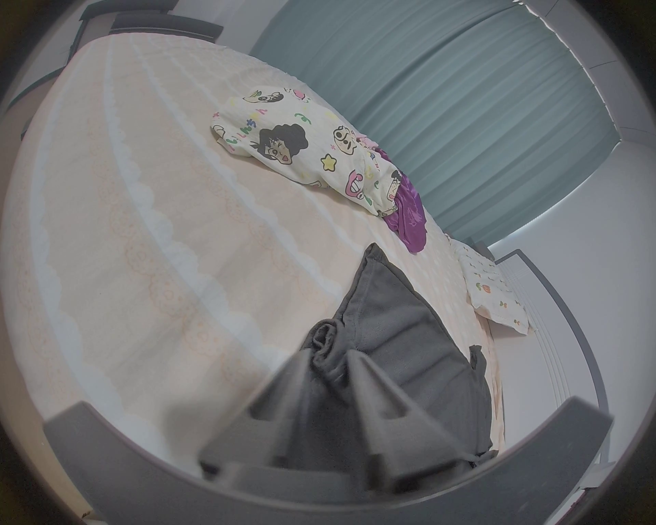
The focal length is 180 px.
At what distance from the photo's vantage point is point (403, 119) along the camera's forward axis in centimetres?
110.5

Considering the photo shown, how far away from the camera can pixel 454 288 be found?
20.26 inches

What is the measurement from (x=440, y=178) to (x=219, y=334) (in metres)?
1.67

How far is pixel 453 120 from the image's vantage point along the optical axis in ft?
3.08

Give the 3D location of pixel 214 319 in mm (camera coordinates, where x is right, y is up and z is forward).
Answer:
(-62, -31, 85)

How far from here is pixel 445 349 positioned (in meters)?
0.24

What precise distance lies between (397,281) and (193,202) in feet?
0.78

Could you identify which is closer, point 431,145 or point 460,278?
point 460,278

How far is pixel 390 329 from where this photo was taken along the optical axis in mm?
170

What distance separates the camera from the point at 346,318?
14.4 centimetres

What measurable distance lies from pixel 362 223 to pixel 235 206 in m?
0.18

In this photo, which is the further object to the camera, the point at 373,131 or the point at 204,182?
the point at 373,131

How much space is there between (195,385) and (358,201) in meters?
0.27

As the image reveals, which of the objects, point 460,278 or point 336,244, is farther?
point 460,278

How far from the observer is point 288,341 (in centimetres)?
10.7

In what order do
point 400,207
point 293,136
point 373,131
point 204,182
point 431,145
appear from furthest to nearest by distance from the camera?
point 373,131, point 431,145, point 400,207, point 293,136, point 204,182

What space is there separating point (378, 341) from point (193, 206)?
185mm

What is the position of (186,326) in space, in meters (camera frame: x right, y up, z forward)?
(-0.072, -0.032, 0.073)

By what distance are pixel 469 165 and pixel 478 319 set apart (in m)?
1.20

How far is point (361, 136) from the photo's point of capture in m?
0.40

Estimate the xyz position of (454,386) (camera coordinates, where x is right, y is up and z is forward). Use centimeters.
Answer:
(20.4, -19.9, 21.1)

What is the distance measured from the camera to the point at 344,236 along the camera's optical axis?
0.684ft

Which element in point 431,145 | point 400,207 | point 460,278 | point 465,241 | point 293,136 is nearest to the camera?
point 293,136
